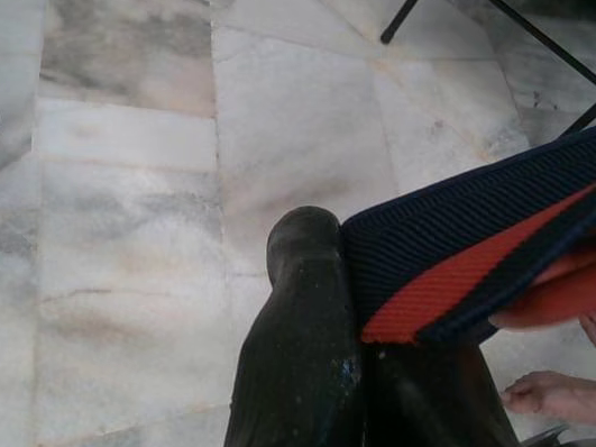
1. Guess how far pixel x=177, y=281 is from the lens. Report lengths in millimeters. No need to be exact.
Seen from the camera, pixel x=177, y=281 lies at a depth of 678 millimetres.
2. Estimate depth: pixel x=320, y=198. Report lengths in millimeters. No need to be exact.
Seen from the camera, pixel x=320, y=198 lies at a depth of 764 millimetres.
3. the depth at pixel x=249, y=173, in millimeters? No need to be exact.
The image puts pixel x=249, y=173 at a depth of 755 millimetres.
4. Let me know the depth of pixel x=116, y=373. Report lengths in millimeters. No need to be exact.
The distance between the lens and pixel x=116, y=373 is 630 millimetres.
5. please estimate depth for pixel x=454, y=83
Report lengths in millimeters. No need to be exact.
The camera depth at pixel x=454, y=83 is 900 millimetres.
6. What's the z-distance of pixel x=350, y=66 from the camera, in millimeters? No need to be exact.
Pixel x=350, y=66 lies at roughly 870 millimetres from the camera.
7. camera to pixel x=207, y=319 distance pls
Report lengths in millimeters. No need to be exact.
The z-distance from the camera to pixel x=207, y=319 is 671 millimetres.
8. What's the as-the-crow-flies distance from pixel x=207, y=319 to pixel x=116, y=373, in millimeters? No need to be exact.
A string stretched from pixel x=207, y=319 to pixel x=116, y=373 would measure 140 millimetres.
